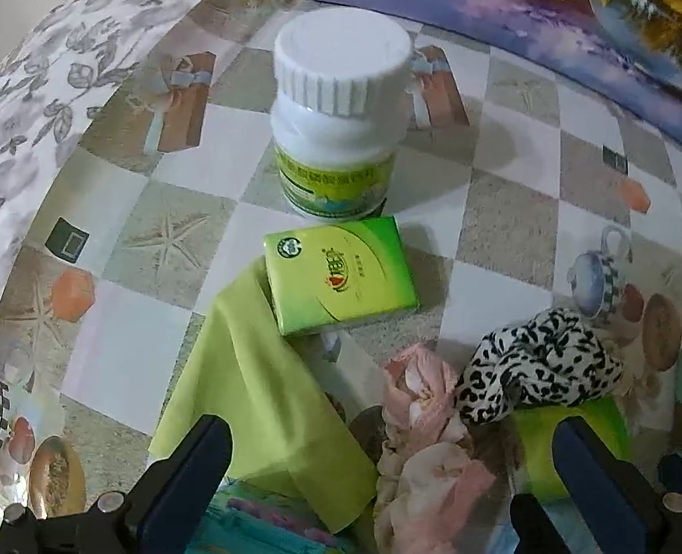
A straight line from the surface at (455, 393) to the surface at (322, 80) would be 13.2 cm long.
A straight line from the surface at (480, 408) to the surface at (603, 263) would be 14.3 cm long.
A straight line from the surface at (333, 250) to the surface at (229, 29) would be 22.6 cm long.
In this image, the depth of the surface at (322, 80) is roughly 11.8 cm.
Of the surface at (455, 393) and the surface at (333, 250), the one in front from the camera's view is the surface at (455, 393).
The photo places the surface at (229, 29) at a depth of 26.3 cm.
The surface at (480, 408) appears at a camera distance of 14.2 cm.
